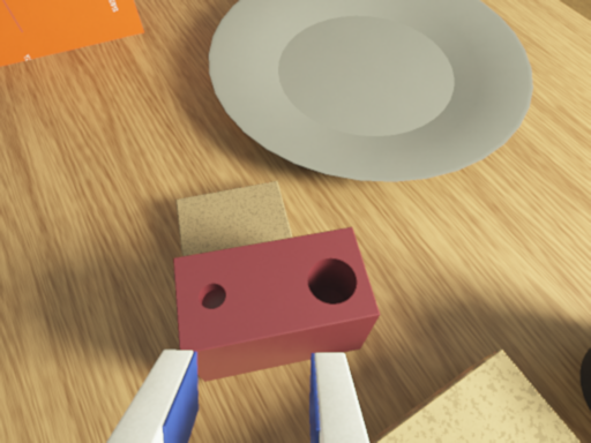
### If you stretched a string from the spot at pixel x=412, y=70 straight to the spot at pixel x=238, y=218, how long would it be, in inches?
7.3 in.

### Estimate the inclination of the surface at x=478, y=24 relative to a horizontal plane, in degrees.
19 degrees.

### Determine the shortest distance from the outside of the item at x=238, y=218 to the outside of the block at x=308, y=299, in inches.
0.6 in.

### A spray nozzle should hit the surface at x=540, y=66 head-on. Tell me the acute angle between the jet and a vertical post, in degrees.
0 degrees.

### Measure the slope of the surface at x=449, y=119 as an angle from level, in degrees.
19 degrees.

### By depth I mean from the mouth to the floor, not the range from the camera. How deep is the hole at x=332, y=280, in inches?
1.4 in.

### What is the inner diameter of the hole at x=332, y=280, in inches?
0.8 in.

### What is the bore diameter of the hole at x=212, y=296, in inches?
0.4 in.

